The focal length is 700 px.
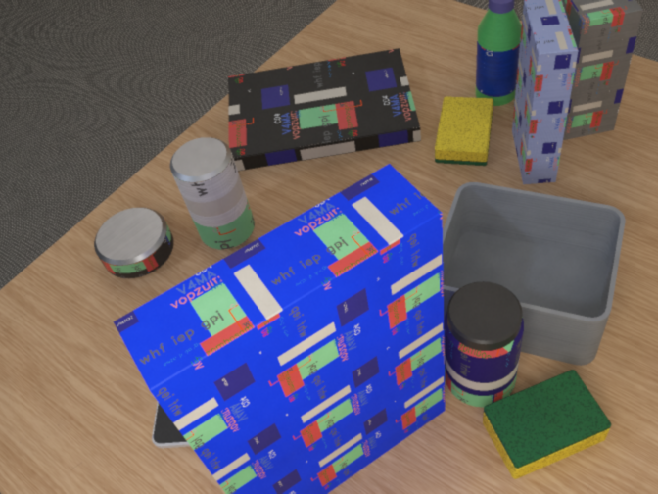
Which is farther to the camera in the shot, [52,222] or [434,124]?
[52,222]

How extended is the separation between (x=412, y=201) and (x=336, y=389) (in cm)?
15.4

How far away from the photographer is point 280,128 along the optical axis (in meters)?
0.900

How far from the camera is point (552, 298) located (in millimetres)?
714

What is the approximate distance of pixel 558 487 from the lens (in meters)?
0.601

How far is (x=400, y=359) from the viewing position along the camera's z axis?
0.535 meters

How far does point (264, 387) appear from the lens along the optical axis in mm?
451

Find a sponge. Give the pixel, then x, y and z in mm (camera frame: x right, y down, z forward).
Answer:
[464, 130], at (165, -141, 850)

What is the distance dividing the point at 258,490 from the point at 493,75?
0.580 m

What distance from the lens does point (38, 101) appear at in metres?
2.422

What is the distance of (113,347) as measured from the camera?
755 millimetres

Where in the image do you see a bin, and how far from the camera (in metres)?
(538,263), 0.744 metres

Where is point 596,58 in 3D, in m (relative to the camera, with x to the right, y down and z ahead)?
(0.293, -0.206, 0.761)

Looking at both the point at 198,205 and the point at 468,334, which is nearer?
the point at 468,334

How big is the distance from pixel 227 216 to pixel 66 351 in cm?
22.5

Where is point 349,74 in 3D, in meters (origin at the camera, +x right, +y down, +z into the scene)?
(0.027, -0.233, 0.949)

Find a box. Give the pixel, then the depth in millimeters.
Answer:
(599, 62), 766 millimeters

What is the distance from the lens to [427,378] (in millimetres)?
587

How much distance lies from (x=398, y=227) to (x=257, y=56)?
210.5 cm
